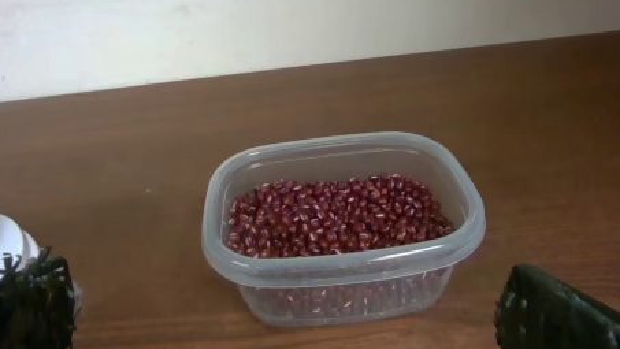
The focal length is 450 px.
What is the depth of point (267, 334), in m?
0.272
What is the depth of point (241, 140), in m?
0.473
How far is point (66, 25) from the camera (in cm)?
57.5
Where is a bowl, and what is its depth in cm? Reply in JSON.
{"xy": [370, 285], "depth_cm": 24.3}
